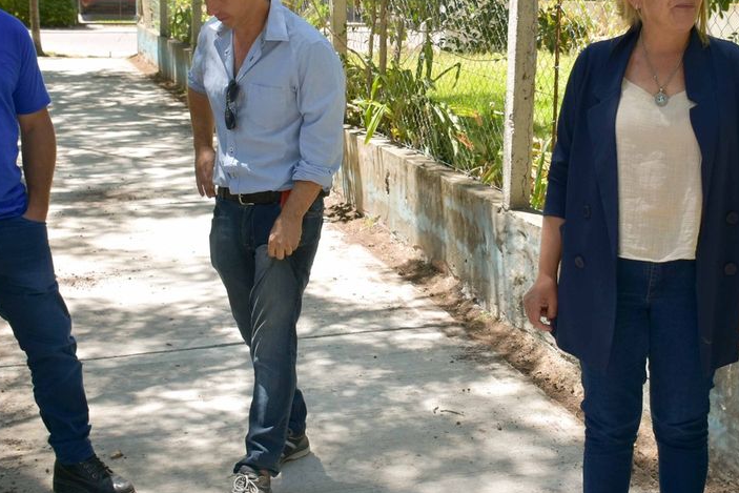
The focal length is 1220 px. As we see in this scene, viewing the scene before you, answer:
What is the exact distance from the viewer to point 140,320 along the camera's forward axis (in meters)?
6.26

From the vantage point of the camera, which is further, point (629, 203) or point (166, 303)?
point (166, 303)

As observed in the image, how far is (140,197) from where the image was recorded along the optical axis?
30.7 ft

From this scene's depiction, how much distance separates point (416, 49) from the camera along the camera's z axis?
322 inches

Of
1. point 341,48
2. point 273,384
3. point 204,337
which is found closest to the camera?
point 273,384

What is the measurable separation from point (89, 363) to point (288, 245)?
2084 millimetres

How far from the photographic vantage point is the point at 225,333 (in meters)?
6.00

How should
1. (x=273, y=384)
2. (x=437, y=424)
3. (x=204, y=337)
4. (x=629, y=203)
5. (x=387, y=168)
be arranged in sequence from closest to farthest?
(x=629, y=203), (x=273, y=384), (x=437, y=424), (x=204, y=337), (x=387, y=168)

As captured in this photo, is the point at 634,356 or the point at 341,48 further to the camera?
the point at 341,48

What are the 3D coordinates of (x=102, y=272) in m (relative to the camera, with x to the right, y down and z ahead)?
(-1.52, 0.14, 7.15)

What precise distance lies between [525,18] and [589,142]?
2.51 m

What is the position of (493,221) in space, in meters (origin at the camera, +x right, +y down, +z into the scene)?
(0.61, -0.12, 5.92)

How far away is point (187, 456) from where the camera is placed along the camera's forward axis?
4588mm

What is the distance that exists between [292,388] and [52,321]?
0.83 m

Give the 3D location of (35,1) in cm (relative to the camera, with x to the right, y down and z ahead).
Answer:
(-638, -471, 2379)

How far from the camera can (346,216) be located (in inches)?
335

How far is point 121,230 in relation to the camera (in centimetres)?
824

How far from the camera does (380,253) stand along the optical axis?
7460 millimetres

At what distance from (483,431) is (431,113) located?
314 cm

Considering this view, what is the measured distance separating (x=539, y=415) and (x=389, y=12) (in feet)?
14.8

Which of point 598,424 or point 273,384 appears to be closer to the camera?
point 598,424

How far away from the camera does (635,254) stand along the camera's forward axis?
3.18m

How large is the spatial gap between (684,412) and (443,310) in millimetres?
3106
